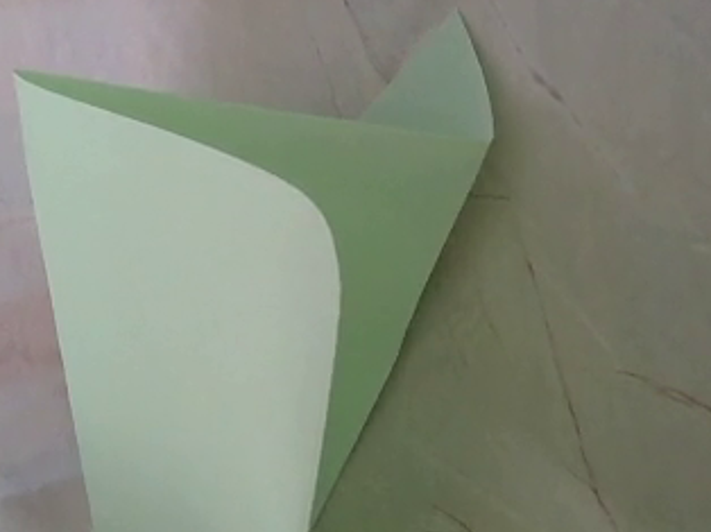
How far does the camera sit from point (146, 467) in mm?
163

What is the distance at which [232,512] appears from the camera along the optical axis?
150 millimetres

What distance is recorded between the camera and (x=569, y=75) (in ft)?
0.325

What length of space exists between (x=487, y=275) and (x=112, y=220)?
58 millimetres

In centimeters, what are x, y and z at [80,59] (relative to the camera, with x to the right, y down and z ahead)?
(-5.8, -4.3, 18.5)

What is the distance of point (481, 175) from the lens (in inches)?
4.34

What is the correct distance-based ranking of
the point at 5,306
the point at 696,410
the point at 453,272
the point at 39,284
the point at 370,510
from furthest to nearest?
the point at 5,306 → the point at 39,284 → the point at 370,510 → the point at 453,272 → the point at 696,410

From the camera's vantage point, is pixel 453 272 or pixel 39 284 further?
pixel 39 284

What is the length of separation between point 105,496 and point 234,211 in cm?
9.1

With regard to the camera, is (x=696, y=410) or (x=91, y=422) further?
(x=91, y=422)

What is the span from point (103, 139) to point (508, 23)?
0.059 metres

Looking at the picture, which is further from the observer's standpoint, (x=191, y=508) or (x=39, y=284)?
(x=39, y=284)

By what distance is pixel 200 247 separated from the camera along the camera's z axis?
12.4 centimetres

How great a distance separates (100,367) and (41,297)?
0.075 meters

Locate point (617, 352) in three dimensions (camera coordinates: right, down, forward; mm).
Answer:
(29, 10, 100)

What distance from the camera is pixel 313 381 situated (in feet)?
0.407

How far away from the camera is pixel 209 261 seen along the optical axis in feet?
0.408

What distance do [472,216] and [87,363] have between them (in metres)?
0.083

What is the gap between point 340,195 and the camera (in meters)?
0.109

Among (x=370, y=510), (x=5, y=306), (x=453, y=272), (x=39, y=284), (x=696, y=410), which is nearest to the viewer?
(x=696, y=410)

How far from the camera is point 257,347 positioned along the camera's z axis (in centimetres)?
12.7

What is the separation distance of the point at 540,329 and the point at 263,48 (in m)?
0.062

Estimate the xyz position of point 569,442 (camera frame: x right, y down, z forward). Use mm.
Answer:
(25, 21, 107)
